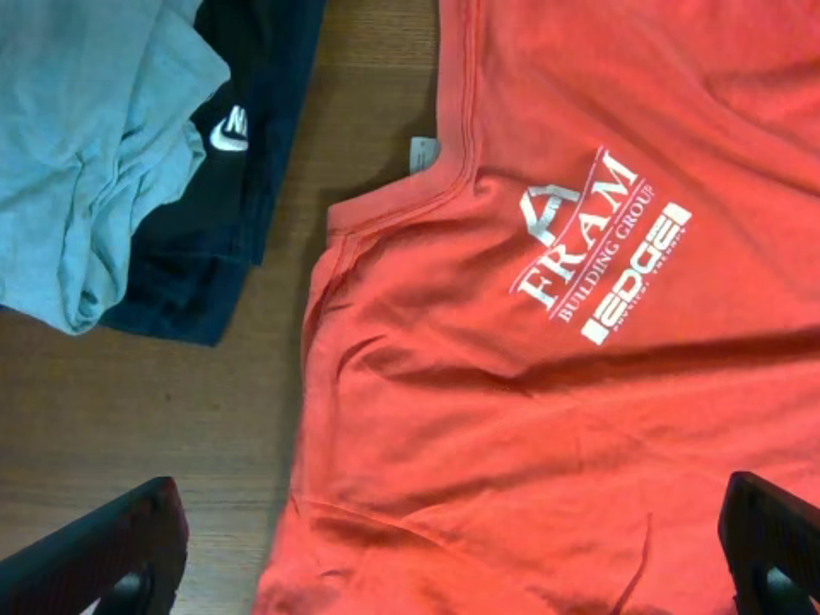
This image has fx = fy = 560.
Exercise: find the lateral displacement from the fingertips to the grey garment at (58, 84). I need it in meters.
left: 0.175
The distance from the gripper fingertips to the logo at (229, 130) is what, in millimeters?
254
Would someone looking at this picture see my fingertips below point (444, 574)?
no
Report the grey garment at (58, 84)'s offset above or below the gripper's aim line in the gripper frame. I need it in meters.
up: 0.054
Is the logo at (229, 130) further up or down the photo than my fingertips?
up
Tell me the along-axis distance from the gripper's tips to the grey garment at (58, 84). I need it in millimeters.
189
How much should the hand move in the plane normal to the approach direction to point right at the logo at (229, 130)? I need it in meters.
left: 0.116, up: 0.029
